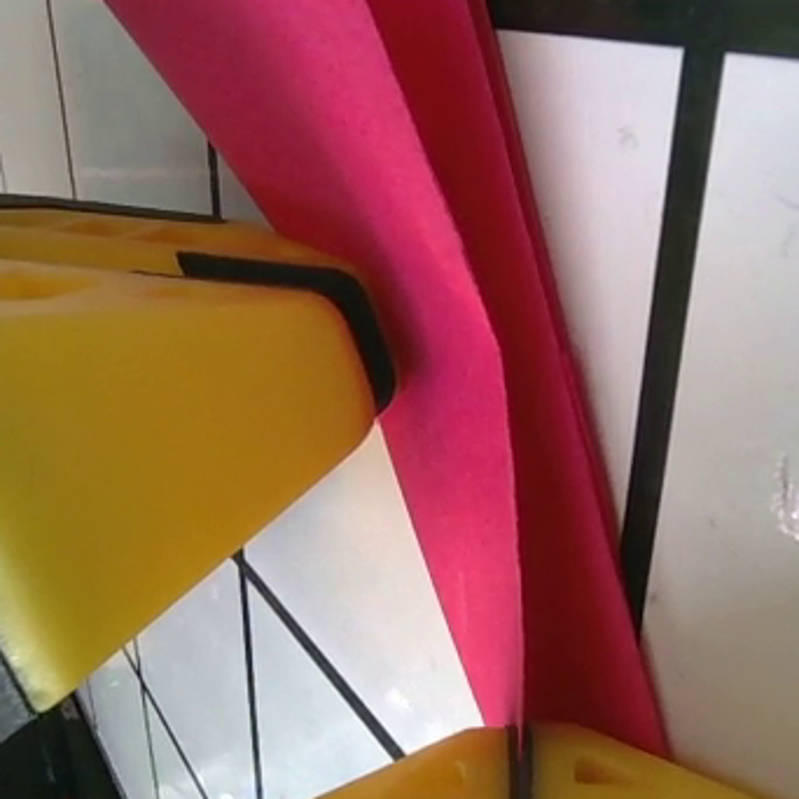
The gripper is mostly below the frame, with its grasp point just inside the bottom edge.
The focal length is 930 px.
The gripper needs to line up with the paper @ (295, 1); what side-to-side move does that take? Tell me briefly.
22mm left, more or less.
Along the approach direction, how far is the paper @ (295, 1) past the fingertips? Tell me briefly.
The paper @ (295, 1): 27mm.
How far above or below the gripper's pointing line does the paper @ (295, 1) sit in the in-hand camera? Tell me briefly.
A correction of 71mm up.
